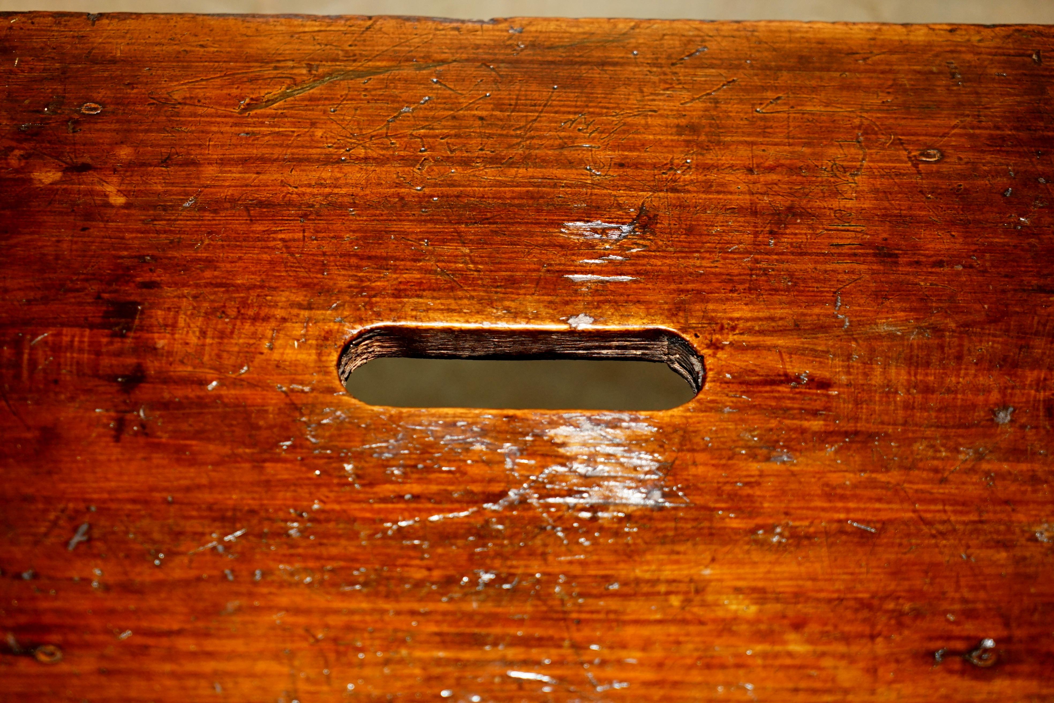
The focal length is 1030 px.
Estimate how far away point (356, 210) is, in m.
0.177
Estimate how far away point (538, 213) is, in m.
0.178
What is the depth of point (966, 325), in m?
0.170
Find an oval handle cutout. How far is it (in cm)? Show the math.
Pixel: (519, 369)
Endpoints: (338, 366), (702, 369)
Size in the image = √((702 − 338)² + (369 − 366)²) = 364 px
True size ≈ 10.5 cm
Depth = focal length × true size / size in the image = 1030 × 10.5 / 364 = 29.7 cm
